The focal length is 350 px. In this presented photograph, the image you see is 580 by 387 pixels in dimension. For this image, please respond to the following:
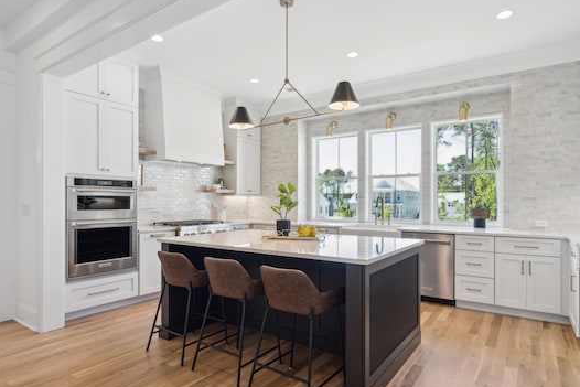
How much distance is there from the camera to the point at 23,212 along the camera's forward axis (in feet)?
12.4

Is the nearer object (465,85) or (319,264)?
(319,264)

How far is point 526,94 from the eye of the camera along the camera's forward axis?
4.23 meters

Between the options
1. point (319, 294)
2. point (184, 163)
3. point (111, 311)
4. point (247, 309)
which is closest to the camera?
point (319, 294)

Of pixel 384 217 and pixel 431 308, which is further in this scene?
pixel 384 217

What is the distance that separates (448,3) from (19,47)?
14.0 ft

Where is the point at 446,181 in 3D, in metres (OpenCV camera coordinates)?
(2.31, -0.17, 5.18)

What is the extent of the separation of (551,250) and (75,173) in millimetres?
5126

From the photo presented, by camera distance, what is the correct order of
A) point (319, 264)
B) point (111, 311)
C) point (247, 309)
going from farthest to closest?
point (111, 311)
point (247, 309)
point (319, 264)

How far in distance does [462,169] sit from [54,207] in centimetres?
508

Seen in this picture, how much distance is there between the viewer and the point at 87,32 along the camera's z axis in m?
3.03

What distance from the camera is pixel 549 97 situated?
13.4ft

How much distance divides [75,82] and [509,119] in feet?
17.1

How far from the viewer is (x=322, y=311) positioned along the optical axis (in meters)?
2.17

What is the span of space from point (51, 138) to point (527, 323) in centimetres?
525

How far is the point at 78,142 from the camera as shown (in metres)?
3.90

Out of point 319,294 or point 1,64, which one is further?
point 1,64

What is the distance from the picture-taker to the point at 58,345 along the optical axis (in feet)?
10.3

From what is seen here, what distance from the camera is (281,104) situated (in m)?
6.47

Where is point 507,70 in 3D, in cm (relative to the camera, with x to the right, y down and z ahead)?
(270, -152, 437)

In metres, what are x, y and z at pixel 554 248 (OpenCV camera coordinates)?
(2.77, 0.58, 3.63)

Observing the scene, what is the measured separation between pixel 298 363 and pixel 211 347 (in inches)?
30.1

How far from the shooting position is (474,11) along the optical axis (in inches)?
132
